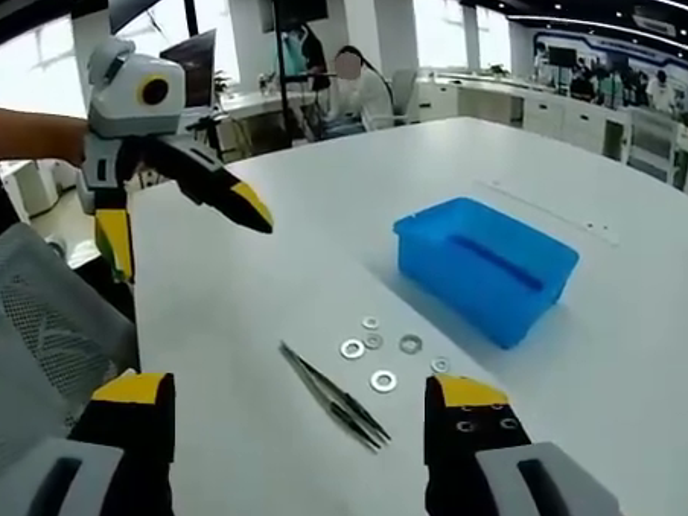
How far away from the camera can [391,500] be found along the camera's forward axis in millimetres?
151

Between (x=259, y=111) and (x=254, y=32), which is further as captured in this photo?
(x=254, y=32)

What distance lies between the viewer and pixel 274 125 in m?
2.34

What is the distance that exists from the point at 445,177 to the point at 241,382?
50.0 centimetres

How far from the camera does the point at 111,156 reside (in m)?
0.18

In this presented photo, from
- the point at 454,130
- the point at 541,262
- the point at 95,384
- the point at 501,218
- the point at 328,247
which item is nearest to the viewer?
the point at 95,384

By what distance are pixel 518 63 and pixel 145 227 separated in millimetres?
7165

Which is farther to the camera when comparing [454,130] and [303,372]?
[454,130]

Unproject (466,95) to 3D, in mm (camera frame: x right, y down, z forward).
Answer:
(1261, -1562, 2731)

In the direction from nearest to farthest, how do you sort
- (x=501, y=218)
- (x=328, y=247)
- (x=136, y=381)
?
(x=136, y=381) → (x=501, y=218) → (x=328, y=247)

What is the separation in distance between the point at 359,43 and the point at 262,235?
4.36 m

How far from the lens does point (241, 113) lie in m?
1.99

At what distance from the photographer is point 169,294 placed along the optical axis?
31.9 cm

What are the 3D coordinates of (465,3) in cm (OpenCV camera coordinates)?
(241.3, -449.8, 420.5)

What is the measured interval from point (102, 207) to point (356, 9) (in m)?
4.63

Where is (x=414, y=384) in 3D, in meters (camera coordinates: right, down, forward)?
(0.055, 0.095, 0.225)

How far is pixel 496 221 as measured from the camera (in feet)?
1.10

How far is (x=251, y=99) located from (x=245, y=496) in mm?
2634

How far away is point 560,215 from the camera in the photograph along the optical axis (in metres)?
0.43

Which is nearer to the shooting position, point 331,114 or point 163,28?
point 331,114

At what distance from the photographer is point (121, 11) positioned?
633 mm

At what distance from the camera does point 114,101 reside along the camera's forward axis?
0.559ft

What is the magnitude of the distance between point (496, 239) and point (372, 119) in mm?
2008
